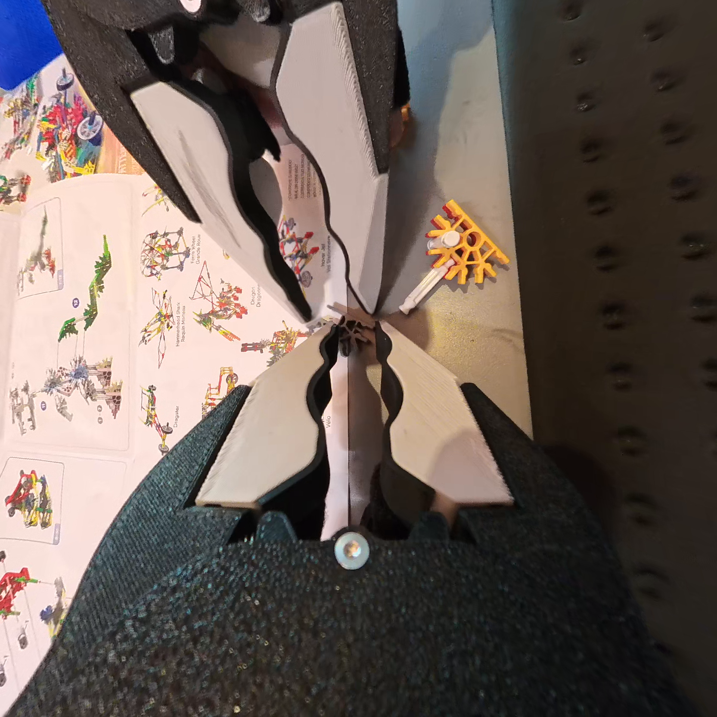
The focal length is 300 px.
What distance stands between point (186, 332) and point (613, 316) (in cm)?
20.9

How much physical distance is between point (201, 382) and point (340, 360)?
85 mm

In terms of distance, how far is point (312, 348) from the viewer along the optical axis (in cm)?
11.3

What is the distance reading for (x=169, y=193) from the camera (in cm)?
11.4

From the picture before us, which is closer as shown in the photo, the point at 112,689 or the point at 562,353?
the point at 112,689

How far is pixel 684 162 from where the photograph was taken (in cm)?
10.5

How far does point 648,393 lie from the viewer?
0.332 feet

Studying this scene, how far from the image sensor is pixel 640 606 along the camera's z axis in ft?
0.316

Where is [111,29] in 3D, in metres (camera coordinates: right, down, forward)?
(-0.069, -0.092, 0.084)

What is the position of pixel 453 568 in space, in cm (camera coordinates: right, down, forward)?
(1.5, 3.4, 4.9)

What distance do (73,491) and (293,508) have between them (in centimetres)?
23.0

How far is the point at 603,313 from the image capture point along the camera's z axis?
0.356 ft

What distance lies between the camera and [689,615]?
0.091m

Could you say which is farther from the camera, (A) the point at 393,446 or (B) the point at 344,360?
(B) the point at 344,360

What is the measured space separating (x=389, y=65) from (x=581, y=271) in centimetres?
9.4

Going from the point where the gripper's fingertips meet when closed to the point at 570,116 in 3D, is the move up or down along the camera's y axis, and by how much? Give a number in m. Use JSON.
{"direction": "up", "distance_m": 0.081}

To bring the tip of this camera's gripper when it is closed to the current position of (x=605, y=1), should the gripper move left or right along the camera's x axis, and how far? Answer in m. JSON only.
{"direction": "right", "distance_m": 0.098}

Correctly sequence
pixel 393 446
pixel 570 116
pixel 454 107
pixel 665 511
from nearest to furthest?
pixel 393 446 < pixel 665 511 < pixel 570 116 < pixel 454 107

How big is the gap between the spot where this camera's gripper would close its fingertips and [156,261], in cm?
14.2

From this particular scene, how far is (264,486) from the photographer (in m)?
0.066

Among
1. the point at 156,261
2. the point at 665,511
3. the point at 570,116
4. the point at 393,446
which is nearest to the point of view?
the point at 393,446

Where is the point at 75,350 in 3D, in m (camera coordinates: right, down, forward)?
(-0.195, -0.006, 0.207)

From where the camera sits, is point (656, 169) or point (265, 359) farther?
point (265, 359)

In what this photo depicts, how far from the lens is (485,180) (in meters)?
0.147

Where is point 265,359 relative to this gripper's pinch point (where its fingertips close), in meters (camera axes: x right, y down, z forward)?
(-0.052, 0.016, 0.016)

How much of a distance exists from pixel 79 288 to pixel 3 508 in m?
0.172

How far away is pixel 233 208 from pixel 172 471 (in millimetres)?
95
